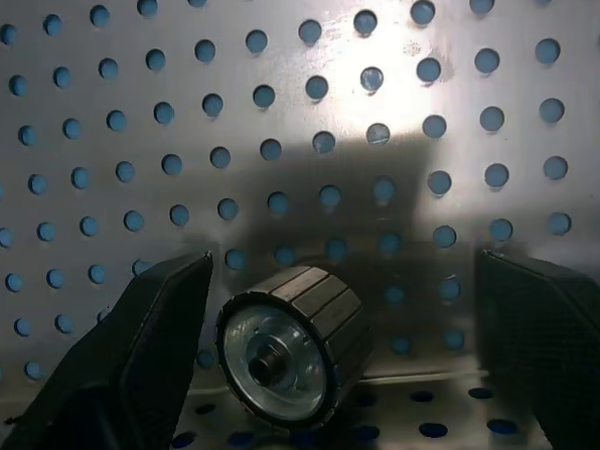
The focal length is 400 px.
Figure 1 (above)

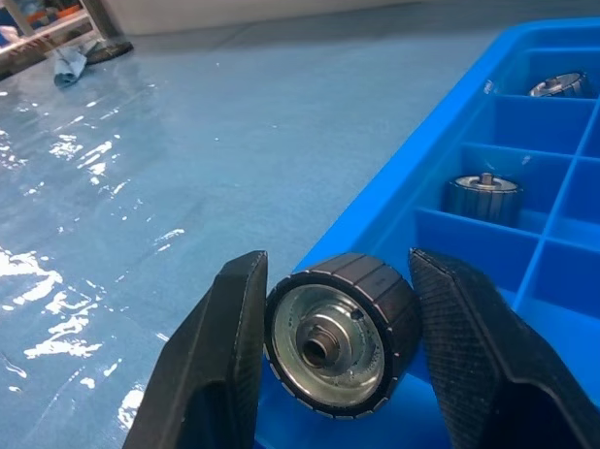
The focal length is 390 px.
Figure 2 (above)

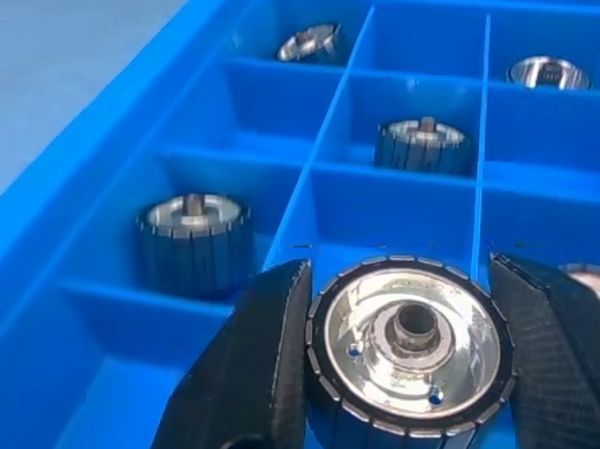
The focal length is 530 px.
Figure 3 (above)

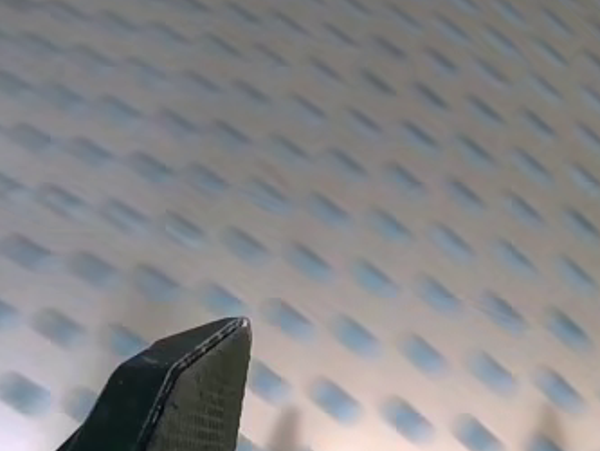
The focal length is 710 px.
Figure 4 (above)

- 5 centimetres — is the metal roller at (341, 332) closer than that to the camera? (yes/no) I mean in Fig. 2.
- no
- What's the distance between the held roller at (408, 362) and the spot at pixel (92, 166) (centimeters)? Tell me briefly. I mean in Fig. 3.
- Estimated: 9.9 centimetres.
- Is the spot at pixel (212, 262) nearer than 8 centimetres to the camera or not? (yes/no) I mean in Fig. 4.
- no
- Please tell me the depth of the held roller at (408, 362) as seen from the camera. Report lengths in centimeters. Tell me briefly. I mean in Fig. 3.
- Looks like 8.8 centimetres.
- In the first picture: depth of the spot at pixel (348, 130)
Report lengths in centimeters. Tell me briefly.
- Its depth is about 10.5 centimetres.
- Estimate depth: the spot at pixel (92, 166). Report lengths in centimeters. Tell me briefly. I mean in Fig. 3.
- Estimated at 14.3 centimetres.
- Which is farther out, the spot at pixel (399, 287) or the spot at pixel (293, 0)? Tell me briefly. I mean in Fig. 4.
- It's the spot at pixel (293, 0).
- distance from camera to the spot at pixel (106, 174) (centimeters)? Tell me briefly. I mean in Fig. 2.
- Roughly 36.8 centimetres.
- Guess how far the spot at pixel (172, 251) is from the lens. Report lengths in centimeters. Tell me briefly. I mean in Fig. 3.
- 15.0 centimetres from the camera.
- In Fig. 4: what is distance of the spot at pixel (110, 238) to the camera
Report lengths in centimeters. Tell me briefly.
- The camera is 16.3 centimetres from the spot at pixel (110, 238).
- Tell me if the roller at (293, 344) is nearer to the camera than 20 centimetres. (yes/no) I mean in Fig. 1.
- yes
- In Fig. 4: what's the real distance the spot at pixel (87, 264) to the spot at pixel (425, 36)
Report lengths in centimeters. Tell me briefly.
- About 11.0 centimetres.
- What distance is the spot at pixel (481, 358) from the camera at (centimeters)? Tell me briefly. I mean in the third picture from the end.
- Somewhere near 6.4 centimetres.
